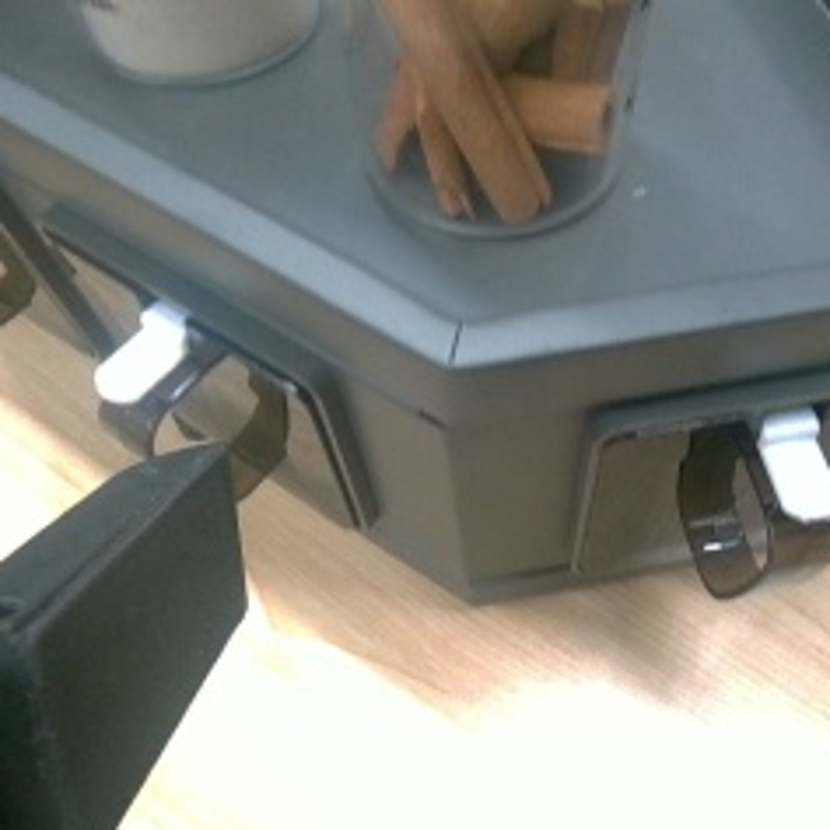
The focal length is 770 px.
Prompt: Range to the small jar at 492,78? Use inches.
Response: 5.0 in.

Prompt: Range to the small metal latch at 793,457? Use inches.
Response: 5.7 in.

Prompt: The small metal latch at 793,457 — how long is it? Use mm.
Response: 20 mm.

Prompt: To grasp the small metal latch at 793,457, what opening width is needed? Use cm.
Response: 1.1 cm.

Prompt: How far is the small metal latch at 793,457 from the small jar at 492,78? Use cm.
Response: 8.8 cm.

